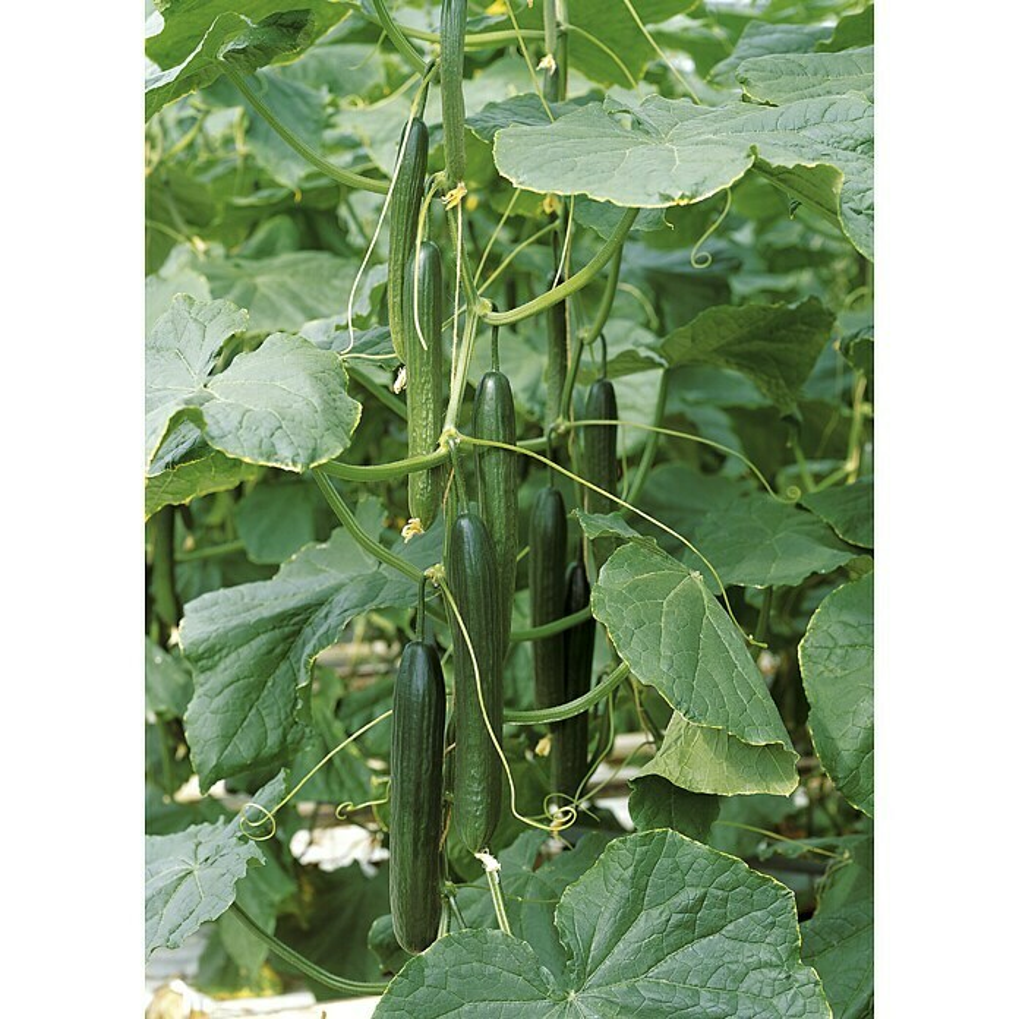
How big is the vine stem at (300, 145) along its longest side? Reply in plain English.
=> I'd say 0.19 m.
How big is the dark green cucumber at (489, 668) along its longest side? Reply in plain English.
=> I'd say 0.28 m.
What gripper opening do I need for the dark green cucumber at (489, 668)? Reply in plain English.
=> Approximately 0.04 m.
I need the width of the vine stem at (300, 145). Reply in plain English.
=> Close to 0.01 m.
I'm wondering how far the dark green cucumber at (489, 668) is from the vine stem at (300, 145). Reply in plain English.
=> Estimated: 0.55 m.
